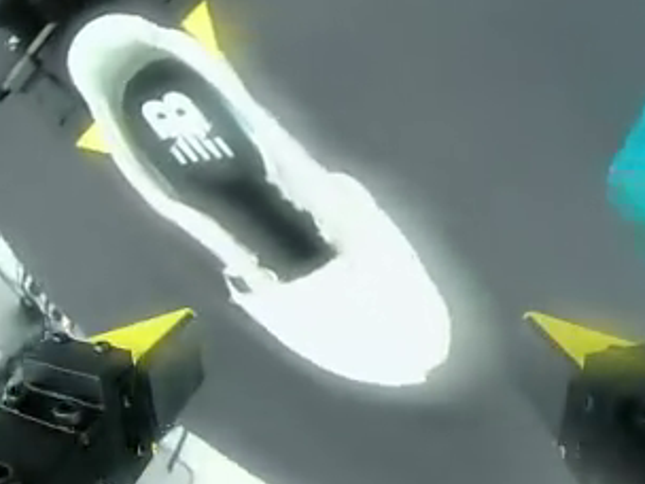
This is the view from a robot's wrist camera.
the surface at column 480, row 336 camera range	0.339 metres
farther target (the surface at column 204, row 20, the surface at column 342, row 47)	the surface at column 342, row 47
viewer distance to the surface at column 15, row 192	0.299 metres
the surface at column 221, row 393 z distance from camera	0.336 metres
camera range to the surface at column 414, row 391	0.344 metres
camera-to-surface at column 315, row 442 distance	0.348 metres
the surface at column 221, row 393 → the surface at column 204, row 20 length	0.270 metres
